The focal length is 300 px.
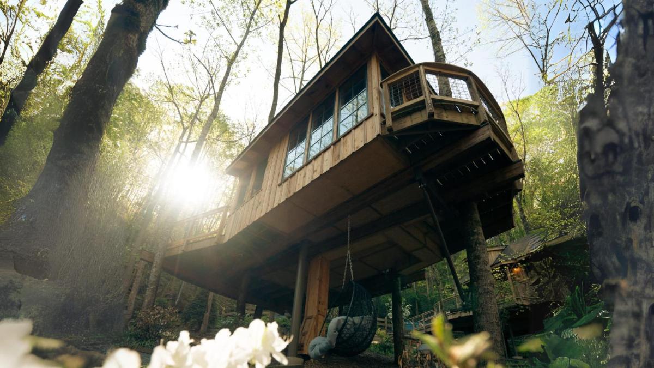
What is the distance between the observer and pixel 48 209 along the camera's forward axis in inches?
171

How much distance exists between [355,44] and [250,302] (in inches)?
372

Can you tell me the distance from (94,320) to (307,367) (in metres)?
5.90

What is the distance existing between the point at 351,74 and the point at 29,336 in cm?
744

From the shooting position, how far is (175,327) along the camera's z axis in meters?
12.0

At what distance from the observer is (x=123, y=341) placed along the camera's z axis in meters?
7.91

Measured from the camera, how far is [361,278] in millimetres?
9625

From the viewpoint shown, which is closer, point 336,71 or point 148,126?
point 336,71

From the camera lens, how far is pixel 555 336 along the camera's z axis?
16.4ft

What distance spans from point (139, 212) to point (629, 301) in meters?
21.9

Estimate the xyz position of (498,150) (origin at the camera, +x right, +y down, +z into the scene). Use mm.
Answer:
(2815, -555, 4934)

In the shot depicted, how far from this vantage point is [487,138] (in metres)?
4.59

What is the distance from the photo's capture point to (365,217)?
6734mm

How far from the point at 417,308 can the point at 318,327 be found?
60.6 feet

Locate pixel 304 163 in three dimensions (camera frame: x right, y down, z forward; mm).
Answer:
(-492, -438, 6527)

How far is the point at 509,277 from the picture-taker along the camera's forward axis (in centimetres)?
1228

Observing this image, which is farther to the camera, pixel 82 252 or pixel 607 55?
pixel 82 252

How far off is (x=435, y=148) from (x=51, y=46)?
8.71 m

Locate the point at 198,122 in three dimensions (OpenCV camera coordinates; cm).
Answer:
(-879, -420, 2048)

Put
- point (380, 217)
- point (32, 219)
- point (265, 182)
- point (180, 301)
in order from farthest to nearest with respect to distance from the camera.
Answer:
point (180, 301), point (265, 182), point (380, 217), point (32, 219)

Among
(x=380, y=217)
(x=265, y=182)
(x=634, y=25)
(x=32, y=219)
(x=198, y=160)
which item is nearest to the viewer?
(x=634, y=25)

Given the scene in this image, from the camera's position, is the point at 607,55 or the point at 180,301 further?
the point at 180,301

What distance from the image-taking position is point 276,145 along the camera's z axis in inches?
355
